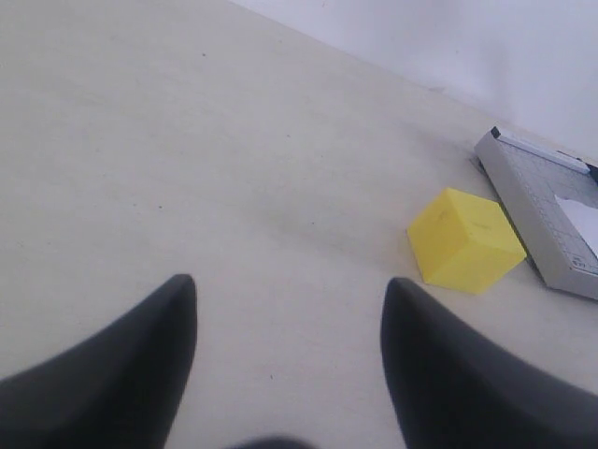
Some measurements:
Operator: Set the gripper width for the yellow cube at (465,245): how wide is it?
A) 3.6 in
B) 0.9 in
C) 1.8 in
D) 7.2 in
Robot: A
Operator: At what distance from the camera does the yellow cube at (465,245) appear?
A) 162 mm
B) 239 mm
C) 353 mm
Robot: C
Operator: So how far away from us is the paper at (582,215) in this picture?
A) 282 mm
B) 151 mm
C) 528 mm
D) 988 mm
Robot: C
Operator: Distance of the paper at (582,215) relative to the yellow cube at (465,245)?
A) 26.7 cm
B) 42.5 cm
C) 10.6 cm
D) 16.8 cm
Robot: A
